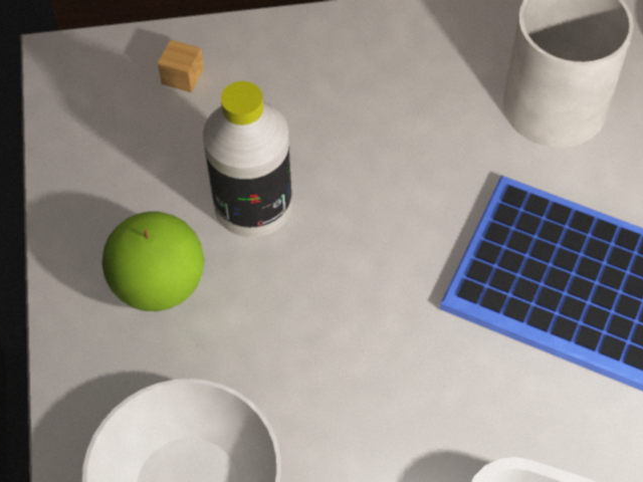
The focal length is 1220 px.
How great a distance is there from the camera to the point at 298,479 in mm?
876

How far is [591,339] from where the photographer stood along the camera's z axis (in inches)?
35.87

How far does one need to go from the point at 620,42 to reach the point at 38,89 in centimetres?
49.0

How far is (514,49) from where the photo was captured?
976 mm

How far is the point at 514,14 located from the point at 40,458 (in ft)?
1.841

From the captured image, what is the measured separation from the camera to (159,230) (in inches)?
35.54

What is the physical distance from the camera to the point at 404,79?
1059 mm

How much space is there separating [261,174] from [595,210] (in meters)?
0.273

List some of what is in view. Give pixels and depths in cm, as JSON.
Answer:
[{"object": "bottle", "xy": [248, 162], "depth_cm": 89.3}, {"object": "cube", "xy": [181, 65], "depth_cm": 103.4}]

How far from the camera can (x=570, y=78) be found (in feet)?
3.093

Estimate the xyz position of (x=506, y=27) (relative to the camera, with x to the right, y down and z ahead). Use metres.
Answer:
(0.165, -0.190, 1.088)

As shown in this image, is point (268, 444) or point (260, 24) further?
point (260, 24)

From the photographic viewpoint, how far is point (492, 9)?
1.099 m

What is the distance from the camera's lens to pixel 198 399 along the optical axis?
88.1 centimetres

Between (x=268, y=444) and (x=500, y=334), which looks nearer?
(x=268, y=444)

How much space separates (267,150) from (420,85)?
21.5 centimetres

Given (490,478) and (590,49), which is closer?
(490,478)

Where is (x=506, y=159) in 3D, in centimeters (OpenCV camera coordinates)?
(15.4, -6.8, 101.6)
